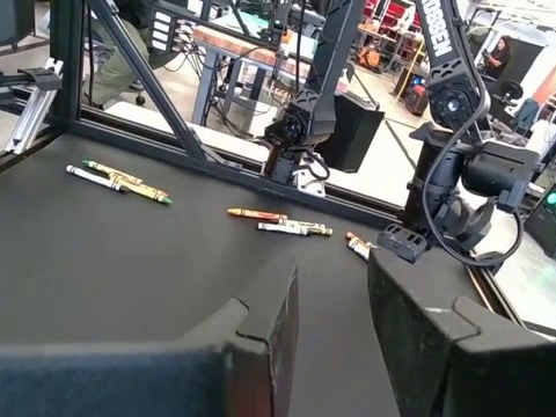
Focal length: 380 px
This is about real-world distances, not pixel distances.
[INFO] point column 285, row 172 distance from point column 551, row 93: 166.1 inches
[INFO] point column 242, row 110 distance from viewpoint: 116.2 inches
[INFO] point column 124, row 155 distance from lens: 24.0 inches
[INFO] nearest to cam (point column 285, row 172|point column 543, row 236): Point column 285, row 172
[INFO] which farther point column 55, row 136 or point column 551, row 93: Point column 551, row 93
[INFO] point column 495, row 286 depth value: 22.9 inches
